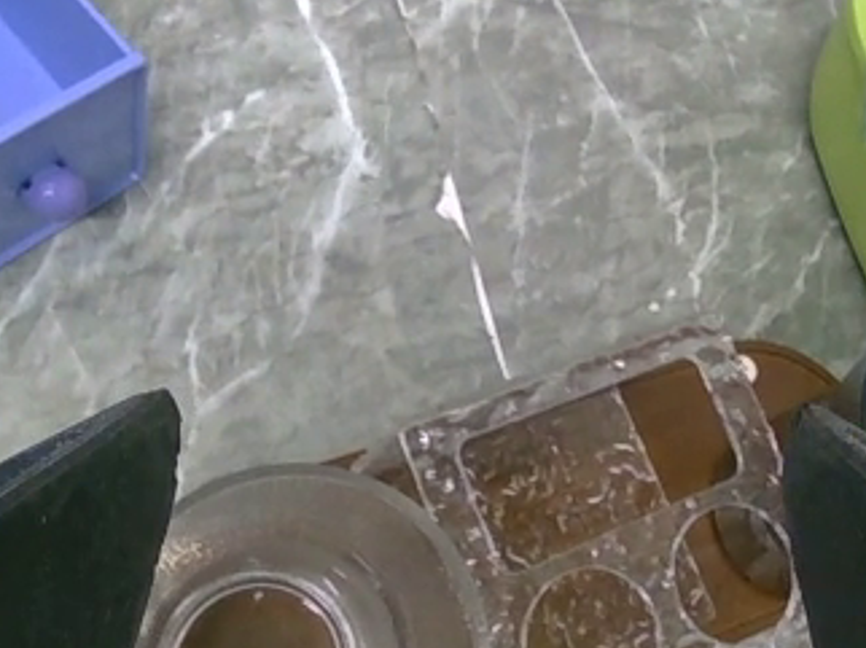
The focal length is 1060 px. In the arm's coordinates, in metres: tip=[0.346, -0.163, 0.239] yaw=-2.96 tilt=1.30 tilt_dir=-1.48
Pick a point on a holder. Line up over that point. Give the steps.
Holder: at (593, 536)
Where the gripper would land: (352, 546)
Offset right in the image ≈ 0.064 m
Offset up in the image ≈ 0.009 m
Image right, in the arm's axes = (cos(yaw), sin(yaw)) = (cos(-2.96), sin(-2.96)) = (-0.984, -0.181)
Image up, in the arm's axes = (-sin(yaw), cos(yaw)) = (0.181, -0.984)
Move = offset right * image right + offset up * image up = 0.064 * (-0.984, -0.181) + 0.009 * (0.181, -0.984) = (-0.061, -0.020) m
Target = tip + move = (0.346, -0.163) + (-0.061, -0.020) = (0.285, -0.183) m
Distance to move = sqrt((-0.061)^2 + (-0.020)^2) = 0.064 m
Lined up before the move (within 0.02 m)? 0.064 >= 0.02, so no
